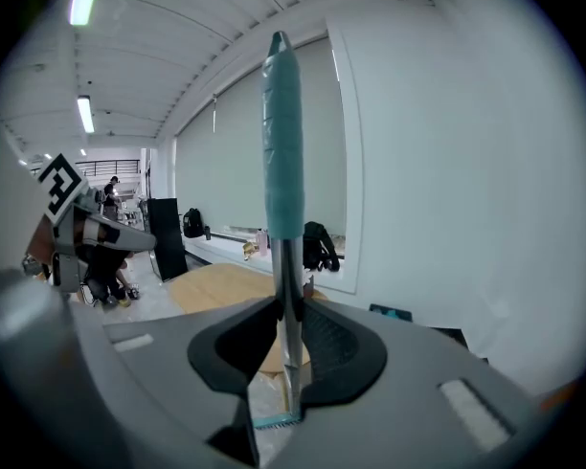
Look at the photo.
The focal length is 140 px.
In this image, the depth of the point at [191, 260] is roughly 2224 millimetres.
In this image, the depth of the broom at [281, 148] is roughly 70 millimetres.
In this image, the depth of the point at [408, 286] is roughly 729 millimetres.
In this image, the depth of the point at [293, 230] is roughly 83 millimetres.
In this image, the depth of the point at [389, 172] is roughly 671 millimetres.
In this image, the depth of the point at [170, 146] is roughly 2405 millimetres.
